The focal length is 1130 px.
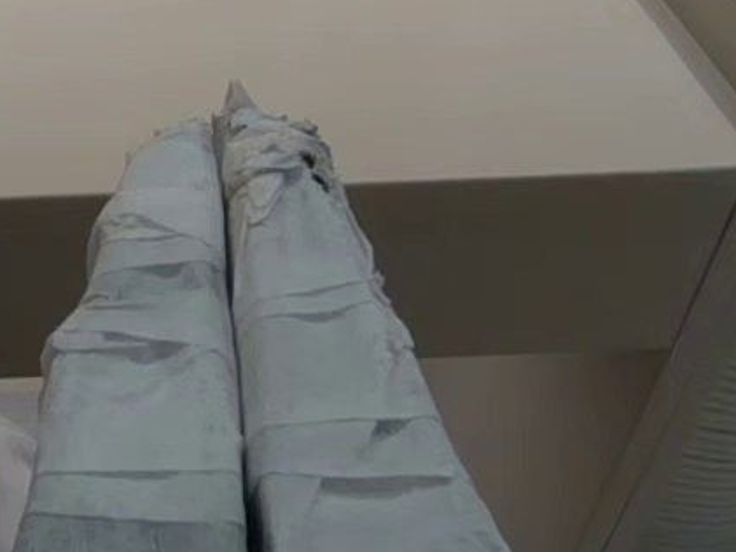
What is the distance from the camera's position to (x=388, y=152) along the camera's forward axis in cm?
38.8

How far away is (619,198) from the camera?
0.403 m

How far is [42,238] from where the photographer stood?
35.4 cm

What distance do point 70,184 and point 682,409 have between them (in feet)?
0.954

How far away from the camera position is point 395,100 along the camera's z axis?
0.409 meters

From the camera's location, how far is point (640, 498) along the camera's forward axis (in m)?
0.558

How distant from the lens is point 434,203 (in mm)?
385

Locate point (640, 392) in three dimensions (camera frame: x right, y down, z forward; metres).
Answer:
(0.110, 0.048, 0.510)

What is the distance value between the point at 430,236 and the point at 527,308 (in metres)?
0.061

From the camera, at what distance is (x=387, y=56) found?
42.9 centimetres

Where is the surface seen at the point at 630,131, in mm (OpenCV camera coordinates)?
(87, -50, 410)

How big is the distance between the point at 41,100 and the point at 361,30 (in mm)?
128

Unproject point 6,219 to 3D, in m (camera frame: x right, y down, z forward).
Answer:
(-0.115, -0.018, 0.348)

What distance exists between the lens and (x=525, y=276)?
42.2cm

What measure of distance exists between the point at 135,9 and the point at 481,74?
5.27 inches

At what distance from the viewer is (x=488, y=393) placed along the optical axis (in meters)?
0.669

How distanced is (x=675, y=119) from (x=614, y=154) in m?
0.032
